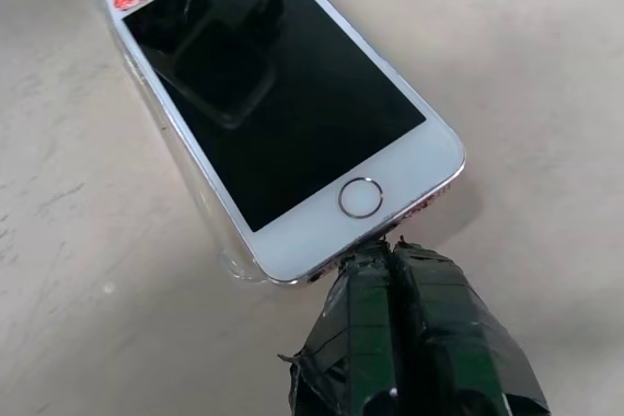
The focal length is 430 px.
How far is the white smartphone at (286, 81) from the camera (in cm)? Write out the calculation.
Actual span ≈ 5.8 cm
Edge pixels: (186, 148), (358, 34)
Span in the image = √((358 − 186)² + (148 − 34)²) = 206 px
Distance from the camera = focal length × actual span ÷ span in the image = 430 × 5.8 ÷ 206 = 12.1 cm
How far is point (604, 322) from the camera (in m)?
0.106
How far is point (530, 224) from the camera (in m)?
0.116
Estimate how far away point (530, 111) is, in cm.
12.7
